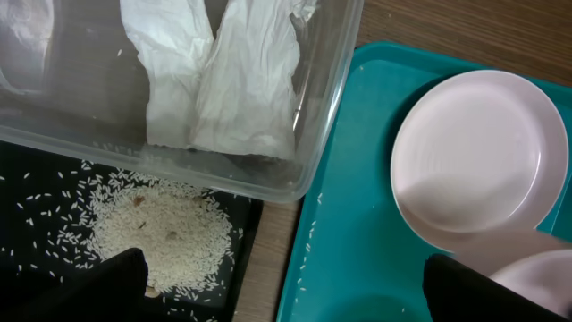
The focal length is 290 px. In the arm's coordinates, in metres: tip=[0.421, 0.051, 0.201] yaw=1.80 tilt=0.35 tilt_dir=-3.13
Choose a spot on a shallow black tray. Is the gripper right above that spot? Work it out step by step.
Shallow black tray: pixel (22, 160)
Where the gripper would land: (273, 194)
Gap right in the image ≈ -0.238 m
Gap up in the image ≈ 0.012 m
Image right, in the arm's axes = (cos(yaw), sin(yaw)) = (cos(1.80), sin(1.80)) = (-0.227, 0.974)
Image up, in the arm's axes = (-sin(yaw), cos(yaw)) = (-0.974, -0.227)
Move = gap right × image right + gap up × image up = -0.238 × (-0.227, 0.974) + 0.012 × (-0.974, -0.227) = (0.042, -0.235) m
Target = tip + move = (0.421, 0.051) + (0.042, -0.235) = (0.463, -0.184) m
Distance to move = √(0.042² + (-0.235)²) = 0.239 m
Lined up (within 0.02 m)? 0.239 ≥ 0.02, so no
